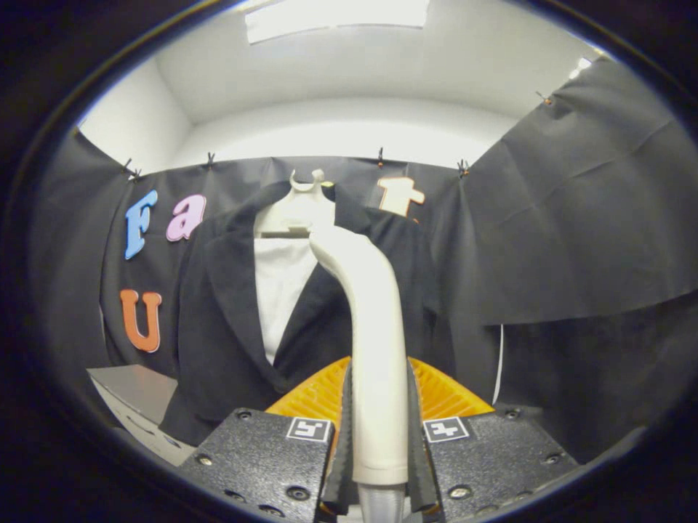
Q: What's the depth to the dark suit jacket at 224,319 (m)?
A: 0.259 meters
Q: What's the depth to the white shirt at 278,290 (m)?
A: 0.285 meters
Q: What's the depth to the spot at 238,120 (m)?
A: 1.152 meters
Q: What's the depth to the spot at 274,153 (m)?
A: 0.956 meters
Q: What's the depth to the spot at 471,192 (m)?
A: 0.801 meters
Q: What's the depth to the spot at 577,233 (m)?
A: 0.322 meters
